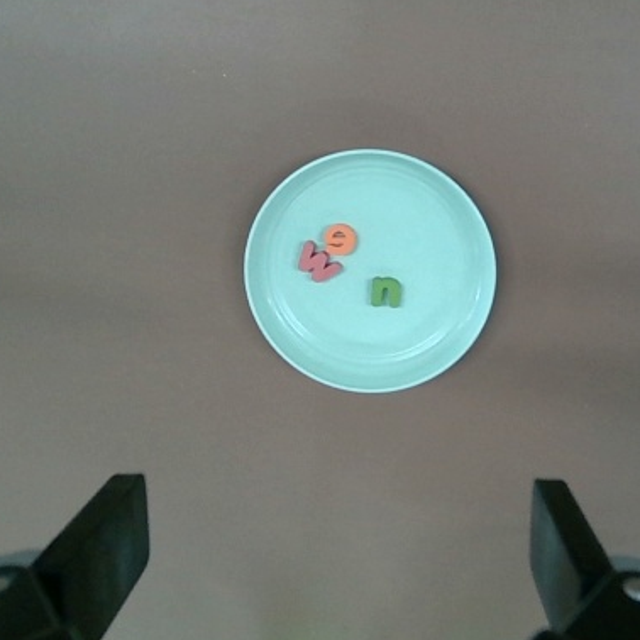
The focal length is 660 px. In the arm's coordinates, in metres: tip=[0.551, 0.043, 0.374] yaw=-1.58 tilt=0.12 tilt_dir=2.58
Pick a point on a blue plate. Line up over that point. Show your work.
Blue plate: pixel (424, 236)
Spot straight below the gripper: (398, 231)
Gap right in the image ~ 0.020 m
Gap up in the image ~ -0.004 m
Image right, in the arm's axes = (cos(yaw), sin(yaw)) = (cos(-1.58), sin(-1.58)) = (-0.009, -1.000)
Image up, in the arm's axes = (-sin(yaw), cos(yaw)) = (1.000, -0.009)
Move = gap right * image right + gap up * image up = 0.020 * (-0.009, -1.000) + (-0.004) * (1.000, -0.009) = (-0.004, -0.020) m
New position = tip + move = (0.551, 0.043) + (-0.004, -0.020) = (0.547, 0.023) m
Length of the move = sqrt((-0.004)**2 + (-0.020)**2) = 0.02040 m
Lined up before moving (within 0.02 m)? 0.02040 >= 0.02, so no
